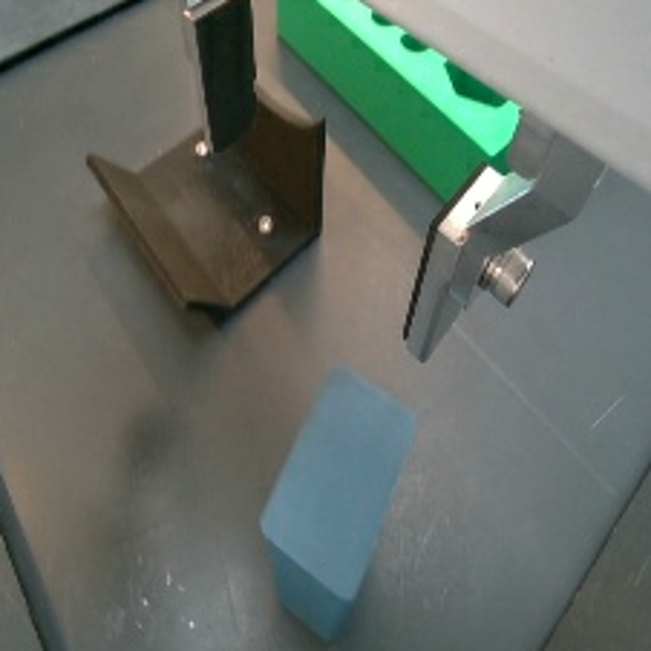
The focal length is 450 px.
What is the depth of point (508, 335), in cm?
27.7
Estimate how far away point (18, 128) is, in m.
0.36
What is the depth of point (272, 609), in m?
0.21
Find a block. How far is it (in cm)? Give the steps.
Pixel: (324, 514)
Opposite edges: (277, 483), (380, 521)
Span in the image = sqrt((380 - 277)^2 + (521 - 483)^2) = 110 px
True span ≈ 3.2 cm
Depth = focal length * true span / span in the image = 450 * 3.2 / 110 = 13.1 cm
